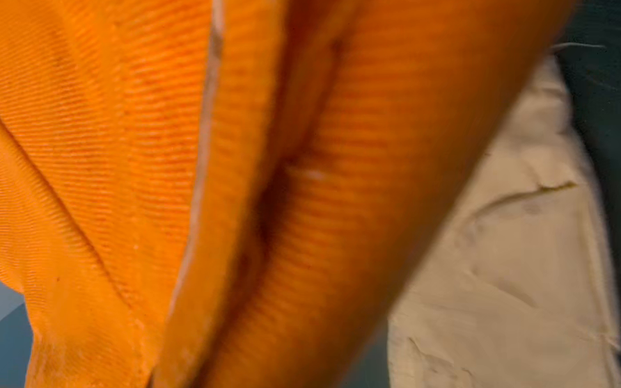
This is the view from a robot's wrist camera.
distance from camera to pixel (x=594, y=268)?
25.8 centimetres
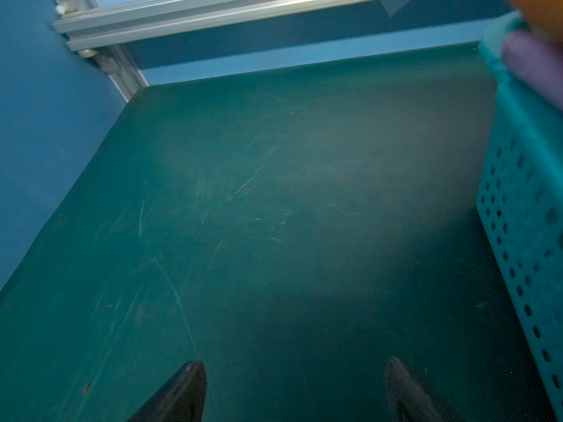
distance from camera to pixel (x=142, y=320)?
18.6 centimetres
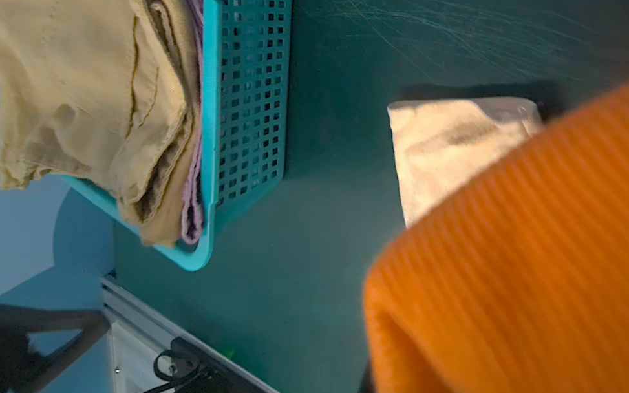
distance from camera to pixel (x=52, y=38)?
46.0 centimetres
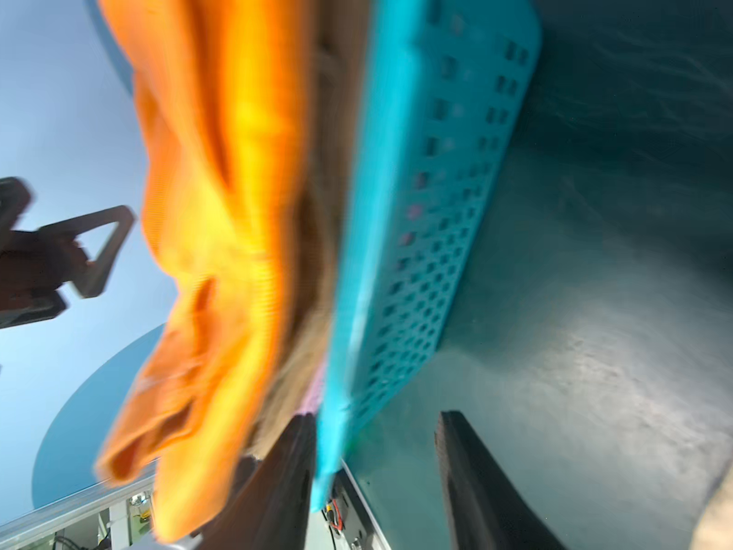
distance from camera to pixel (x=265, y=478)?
7.1 centimetres
